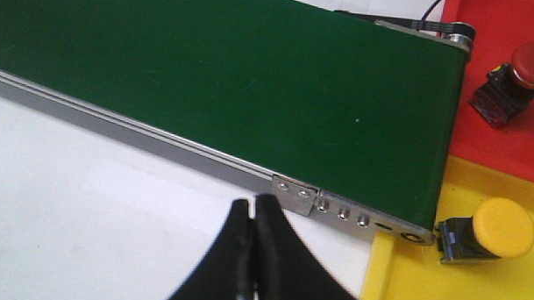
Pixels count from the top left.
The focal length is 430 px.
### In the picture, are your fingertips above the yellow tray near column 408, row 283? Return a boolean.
True

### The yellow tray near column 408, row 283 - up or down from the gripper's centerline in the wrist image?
Down

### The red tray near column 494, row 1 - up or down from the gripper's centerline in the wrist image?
Up

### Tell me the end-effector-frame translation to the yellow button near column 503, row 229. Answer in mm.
Right 156 millimetres, down 91 millimetres, forward 127 millimetres

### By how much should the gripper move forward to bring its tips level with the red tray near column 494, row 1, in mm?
355 millimetres

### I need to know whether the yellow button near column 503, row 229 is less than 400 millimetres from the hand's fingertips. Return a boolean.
True

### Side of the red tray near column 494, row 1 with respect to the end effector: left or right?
Right

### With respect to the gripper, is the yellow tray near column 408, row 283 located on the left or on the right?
Right

